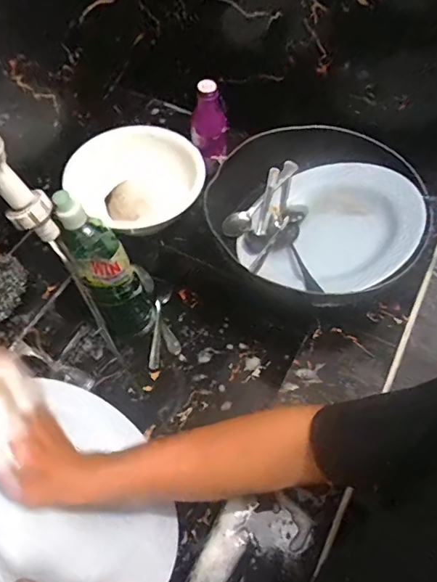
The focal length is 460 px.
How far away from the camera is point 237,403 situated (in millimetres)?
645

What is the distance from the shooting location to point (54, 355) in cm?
72.5

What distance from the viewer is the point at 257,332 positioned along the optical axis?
0.693m

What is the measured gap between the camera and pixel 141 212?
2.331ft

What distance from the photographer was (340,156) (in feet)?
2.270

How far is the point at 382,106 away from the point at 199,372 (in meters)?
0.471

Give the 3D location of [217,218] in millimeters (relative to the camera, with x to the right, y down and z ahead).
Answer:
(-1, -109, 689)

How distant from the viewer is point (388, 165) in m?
0.653

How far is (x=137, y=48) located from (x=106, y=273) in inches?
16.39

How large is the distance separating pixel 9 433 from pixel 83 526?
0.120 meters

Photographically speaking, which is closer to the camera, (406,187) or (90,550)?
(90,550)

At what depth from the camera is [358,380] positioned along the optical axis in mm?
571

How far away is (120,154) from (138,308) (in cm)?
25.0

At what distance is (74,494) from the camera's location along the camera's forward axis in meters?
0.412

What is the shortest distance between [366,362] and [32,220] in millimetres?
439

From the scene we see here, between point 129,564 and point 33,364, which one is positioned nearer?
point 129,564

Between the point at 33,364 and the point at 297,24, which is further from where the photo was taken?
the point at 33,364

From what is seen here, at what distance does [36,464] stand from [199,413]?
0.920ft

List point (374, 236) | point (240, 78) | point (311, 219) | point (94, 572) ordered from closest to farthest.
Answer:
point (94, 572) → point (374, 236) → point (311, 219) → point (240, 78)

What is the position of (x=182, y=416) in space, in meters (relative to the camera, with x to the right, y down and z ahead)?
(-0.051, 0.179, 0.646)

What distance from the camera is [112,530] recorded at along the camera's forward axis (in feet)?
1.474

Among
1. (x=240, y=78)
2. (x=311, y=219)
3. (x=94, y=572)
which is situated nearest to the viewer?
(x=94, y=572)

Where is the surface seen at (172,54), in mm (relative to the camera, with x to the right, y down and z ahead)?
(-76, -389, 764)
